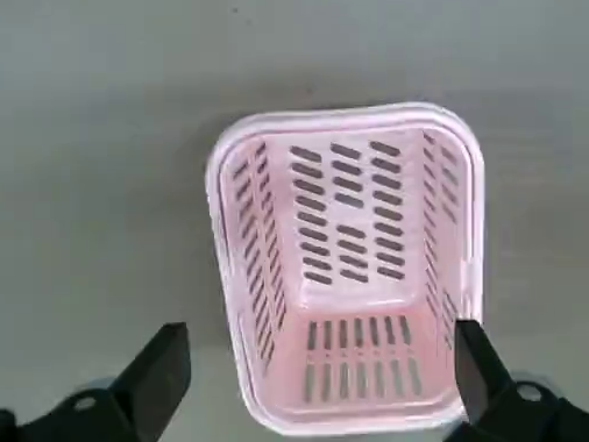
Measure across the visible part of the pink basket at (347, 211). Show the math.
Actual size ≈ 19.9 cm
Edge pixels: (221, 280), (482, 261)
Size in pixels = √((482 - 221)² + (280 - 261)²) = 262 px
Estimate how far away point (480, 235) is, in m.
0.336
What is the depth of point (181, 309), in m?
0.520
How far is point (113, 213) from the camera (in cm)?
48.6
